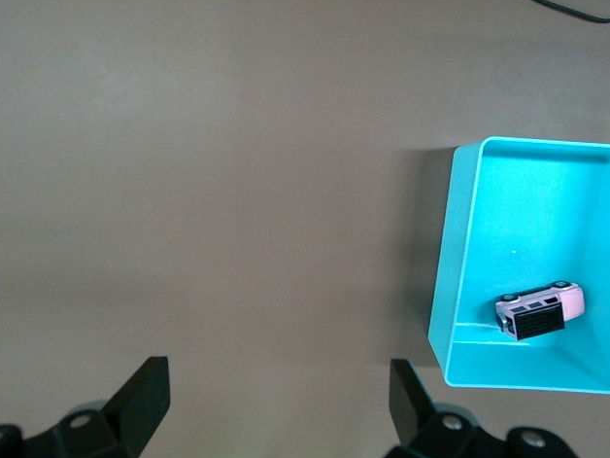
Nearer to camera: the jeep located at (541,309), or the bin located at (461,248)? It's the bin.
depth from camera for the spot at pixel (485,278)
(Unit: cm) About 56.2 centimeters.
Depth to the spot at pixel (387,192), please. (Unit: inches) Estimated at 20.9 inches.
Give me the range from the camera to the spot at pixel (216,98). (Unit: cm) The spot at pixel (216,98) sits about 50.0 centimeters away.
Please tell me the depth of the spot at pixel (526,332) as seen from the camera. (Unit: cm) The spot at pixel (526,332) sits about 52.5 centimeters away.
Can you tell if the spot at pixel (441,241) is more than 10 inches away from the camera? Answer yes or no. Yes
